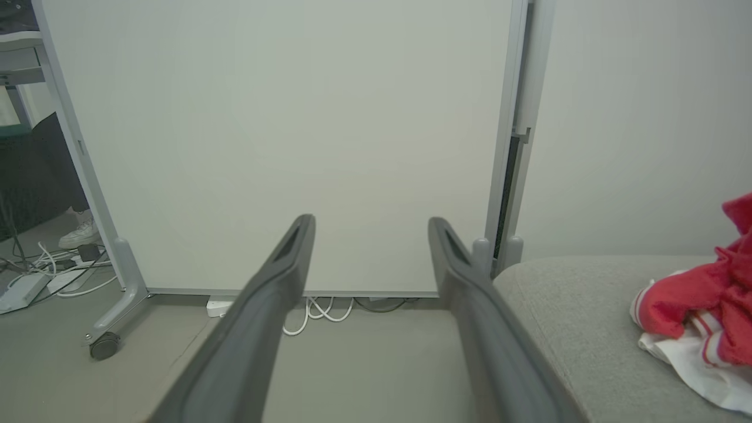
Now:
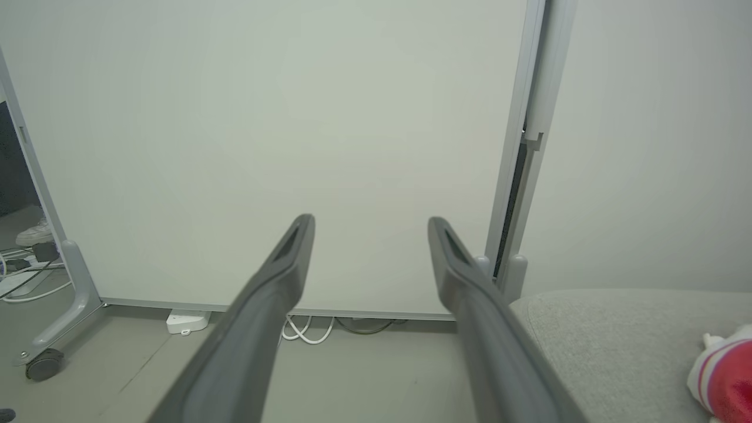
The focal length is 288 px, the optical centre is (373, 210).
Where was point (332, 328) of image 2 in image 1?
[352, 307]
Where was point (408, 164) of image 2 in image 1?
[414, 160]
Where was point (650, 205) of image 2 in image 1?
[632, 187]
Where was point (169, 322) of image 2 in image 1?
[209, 306]
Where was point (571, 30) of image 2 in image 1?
[550, 38]
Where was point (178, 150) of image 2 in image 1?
[217, 155]
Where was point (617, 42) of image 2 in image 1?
[591, 46]
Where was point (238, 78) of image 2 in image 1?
[267, 92]
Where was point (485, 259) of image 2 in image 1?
[485, 241]
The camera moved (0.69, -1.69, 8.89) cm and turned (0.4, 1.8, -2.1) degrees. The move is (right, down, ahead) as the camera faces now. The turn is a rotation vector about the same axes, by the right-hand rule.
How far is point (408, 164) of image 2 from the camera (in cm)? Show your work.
In image 1: (414, 160)
Lens distortion: small
Corrected for the turn = (414, 160) rotated by (-0.4, -1.8, 2.1) degrees = (407, 164)
Parallax in x = 407 − 408 = -1 px, too small to triangulate
Estimated depth ≈ 54.7 cm
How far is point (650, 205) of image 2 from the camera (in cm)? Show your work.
In image 1: (632, 187)
Lens distortion: too large to triangulate
Estimated depth ≈ 56.3 cm
